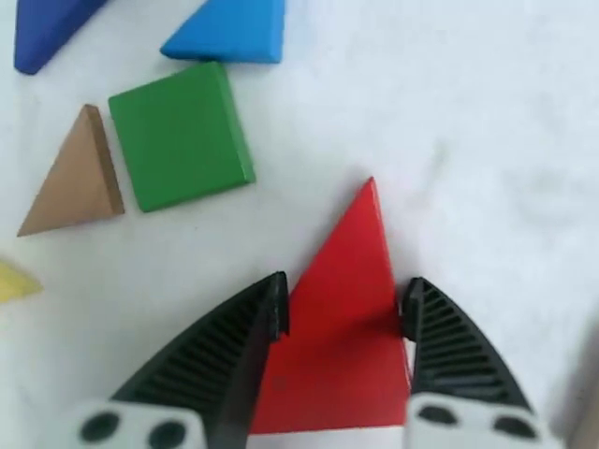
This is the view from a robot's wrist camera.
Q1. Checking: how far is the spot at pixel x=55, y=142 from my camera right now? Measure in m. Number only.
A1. 0.146

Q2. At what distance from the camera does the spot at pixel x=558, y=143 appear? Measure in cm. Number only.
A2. 12.8

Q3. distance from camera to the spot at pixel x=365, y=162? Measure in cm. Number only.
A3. 13.6

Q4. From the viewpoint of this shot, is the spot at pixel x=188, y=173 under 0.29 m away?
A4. Yes.

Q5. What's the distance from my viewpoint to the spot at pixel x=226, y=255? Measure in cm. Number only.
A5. 14.5

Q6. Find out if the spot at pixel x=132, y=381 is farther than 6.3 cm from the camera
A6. Yes.

